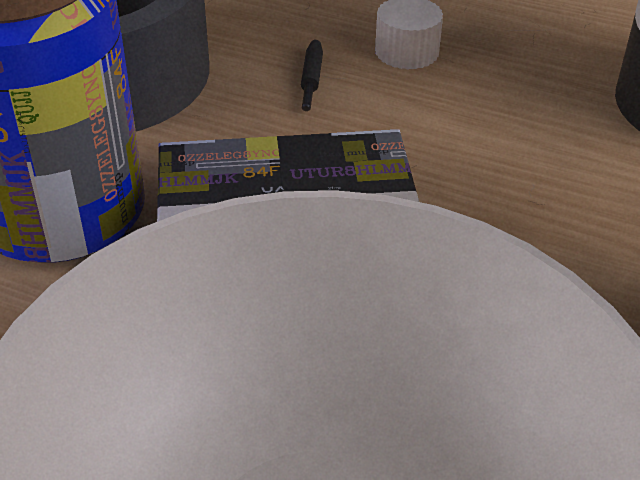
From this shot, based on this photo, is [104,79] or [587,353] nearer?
[587,353]

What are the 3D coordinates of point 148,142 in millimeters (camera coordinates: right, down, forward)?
(-72, -41, 416)

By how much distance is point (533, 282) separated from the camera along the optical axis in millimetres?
281

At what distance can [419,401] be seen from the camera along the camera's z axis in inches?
11.95

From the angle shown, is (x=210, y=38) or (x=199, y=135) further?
(x=210, y=38)

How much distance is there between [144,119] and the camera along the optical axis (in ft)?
1.377

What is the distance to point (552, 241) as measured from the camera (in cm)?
37.4

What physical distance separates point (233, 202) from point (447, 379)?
0.085 m

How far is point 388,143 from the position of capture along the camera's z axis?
0.371 m

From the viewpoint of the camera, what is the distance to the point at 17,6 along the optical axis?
0.948 ft

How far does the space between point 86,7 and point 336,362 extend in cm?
13.5

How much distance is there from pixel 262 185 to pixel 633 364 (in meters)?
0.150

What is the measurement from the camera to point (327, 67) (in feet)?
1.505

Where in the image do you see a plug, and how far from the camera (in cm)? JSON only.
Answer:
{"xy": [311, 72], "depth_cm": 44.1}

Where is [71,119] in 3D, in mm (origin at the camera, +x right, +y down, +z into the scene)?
(-80, -39, 319)

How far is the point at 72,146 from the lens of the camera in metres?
0.326

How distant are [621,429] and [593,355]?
0.022 metres

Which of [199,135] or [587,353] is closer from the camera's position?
[587,353]
